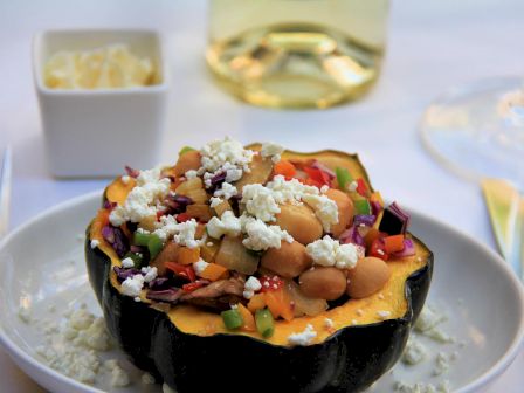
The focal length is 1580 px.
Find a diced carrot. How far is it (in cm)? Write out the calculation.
Location: (280, 304)
Endpoints: (270, 292), (290, 319)
Size in pixels = sqrt((290 - 270)**2 + (319 - 292)**2) = 34 px
Real size ~ 1.2 cm
Depth = focal length * real size / size in pixels = 1580 * 1.2 / 34 = 55.8 cm
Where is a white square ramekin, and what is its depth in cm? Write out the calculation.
Location: (101, 110)
Endpoints: (92, 30), (108, 176)
Size in pixels = sqrt((108 - 92)**2 + (176 - 30)**2) = 147 px
Real size ~ 7.0 cm
Depth = focal length * real size / size in pixels = 1580 * 7.0 / 147 = 75.2 cm
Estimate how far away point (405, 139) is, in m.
0.823
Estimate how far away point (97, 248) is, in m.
0.587
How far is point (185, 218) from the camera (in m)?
0.588
